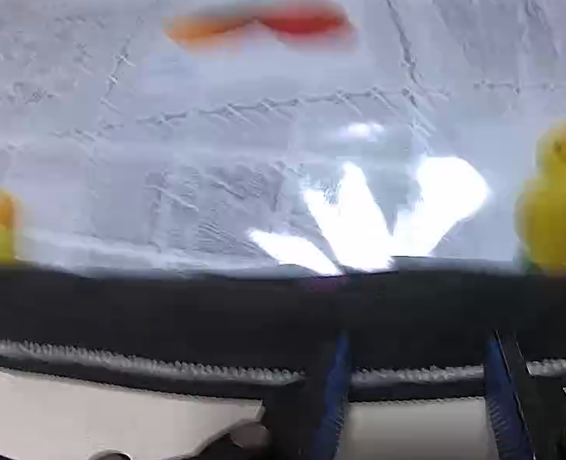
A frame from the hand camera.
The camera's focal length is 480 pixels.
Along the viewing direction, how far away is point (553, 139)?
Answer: About 150 millimetres.
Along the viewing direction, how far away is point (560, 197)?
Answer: About 139 millimetres.
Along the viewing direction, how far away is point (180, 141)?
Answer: About 176 millimetres.
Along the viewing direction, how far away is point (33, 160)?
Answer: About 185 millimetres.
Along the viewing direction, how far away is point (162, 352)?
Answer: About 133 millimetres.
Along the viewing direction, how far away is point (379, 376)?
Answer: About 118 millimetres.
